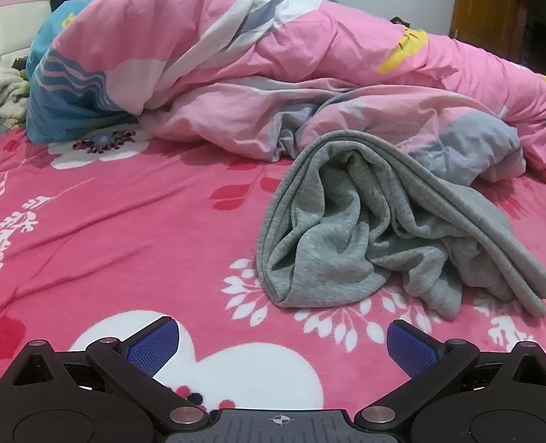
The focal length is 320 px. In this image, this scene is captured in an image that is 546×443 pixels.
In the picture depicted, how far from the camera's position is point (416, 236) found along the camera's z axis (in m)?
0.289

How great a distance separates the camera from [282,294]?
0.891ft

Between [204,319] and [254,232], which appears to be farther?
[254,232]

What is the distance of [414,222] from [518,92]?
2.037 ft

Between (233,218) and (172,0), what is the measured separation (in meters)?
0.350

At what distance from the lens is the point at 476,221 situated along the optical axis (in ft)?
0.829

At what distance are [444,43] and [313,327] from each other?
0.678 m

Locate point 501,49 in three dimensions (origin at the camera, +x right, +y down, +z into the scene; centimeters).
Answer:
(176.8, -140.1, 180.9)

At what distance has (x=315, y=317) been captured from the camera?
0.268 m

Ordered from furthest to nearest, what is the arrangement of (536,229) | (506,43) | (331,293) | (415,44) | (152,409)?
1. (506,43)
2. (415,44)
3. (536,229)
4. (331,293)
5. (152,409)

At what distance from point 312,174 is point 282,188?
32 millimetres

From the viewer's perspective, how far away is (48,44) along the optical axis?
49.7 centimetres

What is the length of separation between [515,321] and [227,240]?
326 mm

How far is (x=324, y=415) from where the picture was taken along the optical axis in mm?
62

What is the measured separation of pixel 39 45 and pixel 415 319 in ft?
2.803

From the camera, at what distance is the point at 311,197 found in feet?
0.983

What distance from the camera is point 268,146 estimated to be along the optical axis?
0.512 metres

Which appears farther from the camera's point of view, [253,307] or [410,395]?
[253,307]

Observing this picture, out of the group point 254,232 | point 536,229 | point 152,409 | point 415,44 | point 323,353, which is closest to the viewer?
point 152,409

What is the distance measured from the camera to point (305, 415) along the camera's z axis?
0.203 feet

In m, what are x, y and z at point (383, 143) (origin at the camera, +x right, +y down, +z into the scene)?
(0.098, -0.071, 0.273)

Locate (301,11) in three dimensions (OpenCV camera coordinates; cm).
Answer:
(4.8, -37.9, 49.2)
